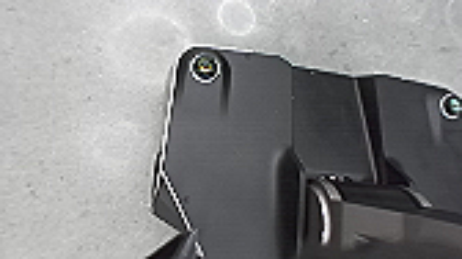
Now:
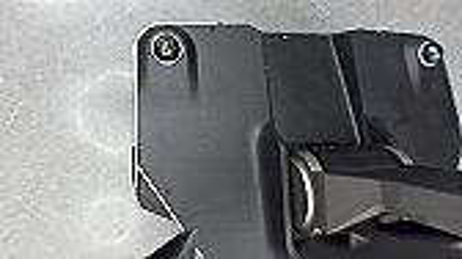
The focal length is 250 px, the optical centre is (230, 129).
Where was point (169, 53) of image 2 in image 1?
[206, 72]
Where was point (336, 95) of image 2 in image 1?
[357, 132]
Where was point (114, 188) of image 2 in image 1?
[126, 195]
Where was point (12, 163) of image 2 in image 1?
[37, 156]
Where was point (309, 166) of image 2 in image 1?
[328, 194]
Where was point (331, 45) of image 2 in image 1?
[355, 86]
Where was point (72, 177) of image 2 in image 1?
[89, 178]
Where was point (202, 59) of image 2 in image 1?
[235, 81]
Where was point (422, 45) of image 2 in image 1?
[444, 97]
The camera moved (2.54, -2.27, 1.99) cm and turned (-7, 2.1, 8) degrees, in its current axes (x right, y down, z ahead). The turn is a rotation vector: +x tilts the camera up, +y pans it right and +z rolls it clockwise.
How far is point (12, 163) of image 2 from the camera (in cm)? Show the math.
Match in image 1: (37, 156)
Lens distortion: small
Corrected for the turn = (37, 156) rotated by (7, -2.1, -8) degrees = (28, 153)
Shift in x = 28 - 12 = 16 px
Pixels from centre = 28 - 230 = -202 px
Depth = (focal length * move right - pixels from centre * move ahead) / shift = (250 * 2.54 - (-202) * 1.99) / 16 = (635 - (-401.98)) / 16 = 1036.98 / 16 = 64.8 cm
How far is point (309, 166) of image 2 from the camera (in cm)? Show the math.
Match in image 1: (328, 194)
Lens distortion: small
Corrected for the turn = (328, 194) rotated by (7, -2.1, -8) degrees = (321, 149)
Shift in y = 149 - 166 = -17 px
Pixels from centre = 149 - 129 = 20 px
Depth = (focal length * move down - pixels from centre * move ahead) / shift = (250 * (-2.27) - 20 * 1.99) / (-17) = (-567.5 - 39.8) / (-17) = -607.3 / (-17) = 35.7 cm
